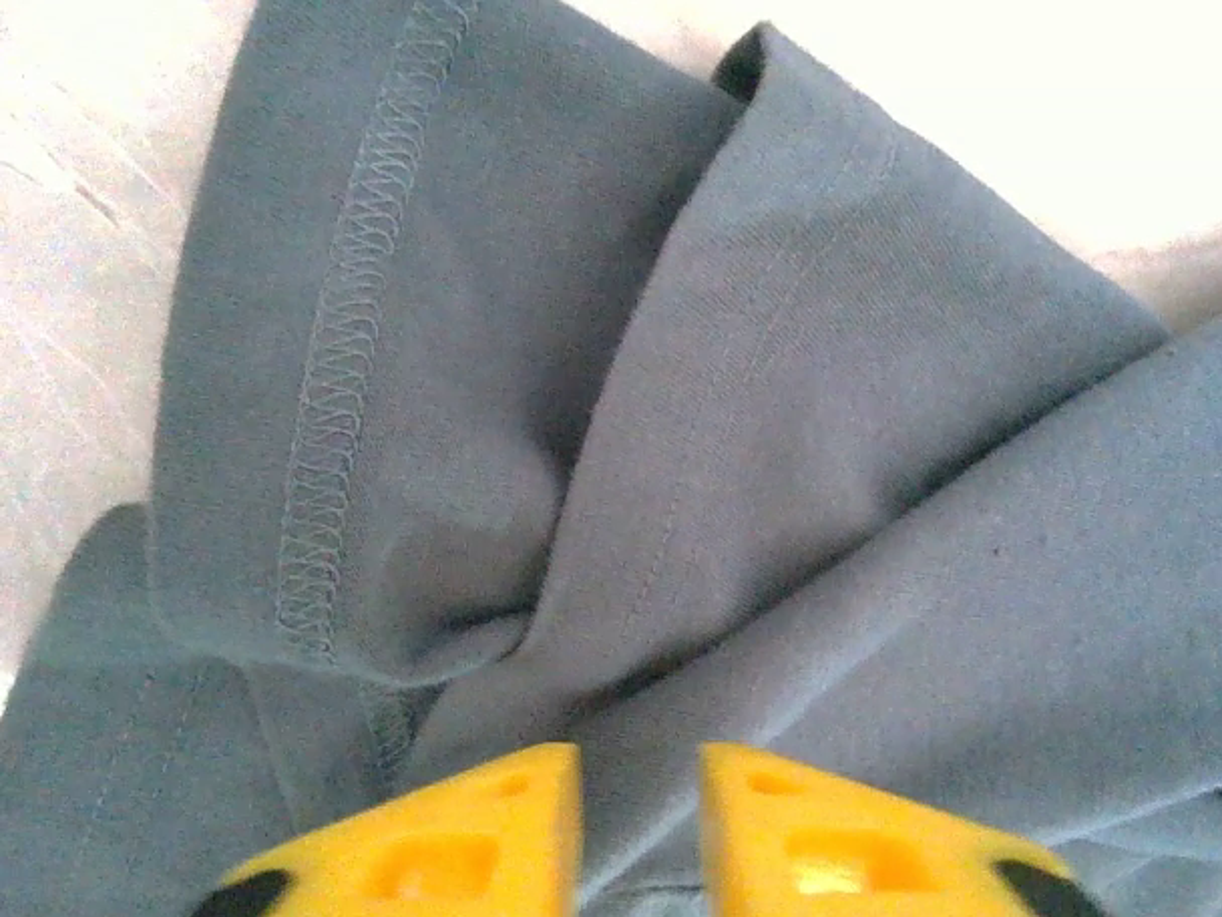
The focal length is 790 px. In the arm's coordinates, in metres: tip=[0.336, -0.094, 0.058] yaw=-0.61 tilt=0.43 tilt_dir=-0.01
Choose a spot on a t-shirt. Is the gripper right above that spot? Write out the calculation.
T-shirt: at (845, 403)
Going straight down, the gripper lands at: (569, 683)
Error right in the image: about 0.048 m
Error up in the image: about 0.040 m
Image right, in the arm's axes = (cos(yaw), sin(yaw)) = (cos(-0.61), sin(-0.61)) = (0.820, -0.573)
Image up, in the arm's axes = (-sin(yaw), cos(yaw)) = (0.573, 0.820)
Move = error right * image right + error up * image up = 0.048 * (0.820, -0.573) + 0.040 * (0.573, 0.820) = (0.062, 0.005) m
Target = tip + move = (0.336, -0.094) + (0.062, 0.005) = (0.398, -0.089) m
Distance to move = sqrt(0.062^2 + 0.005^2) = 0.062 m
Lined up (within 0.02 m)? 0.062 >= 0.02, so no
